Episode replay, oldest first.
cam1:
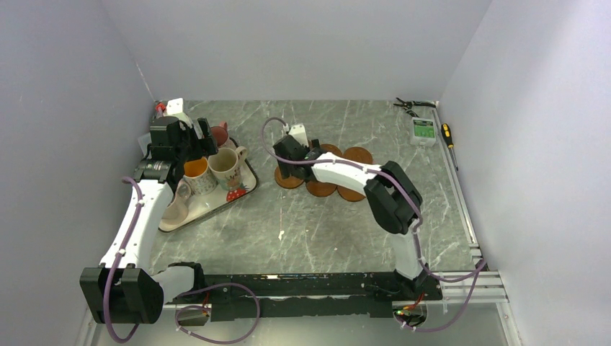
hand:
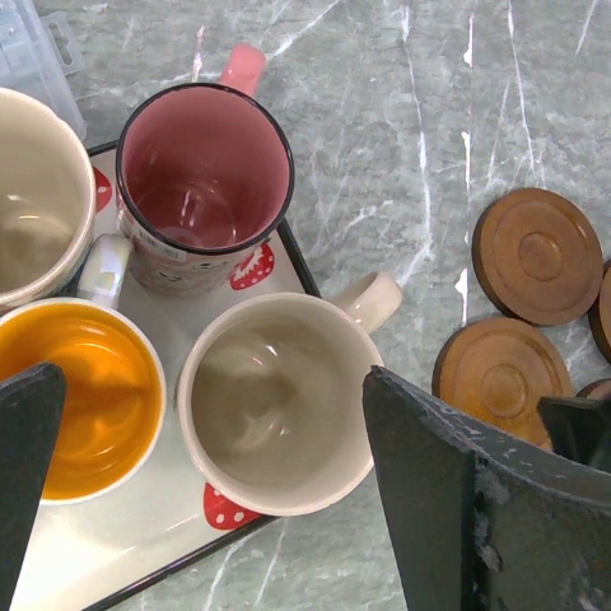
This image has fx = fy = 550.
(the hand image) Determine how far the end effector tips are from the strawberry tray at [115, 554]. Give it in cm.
It measures 23.8 centimeters.
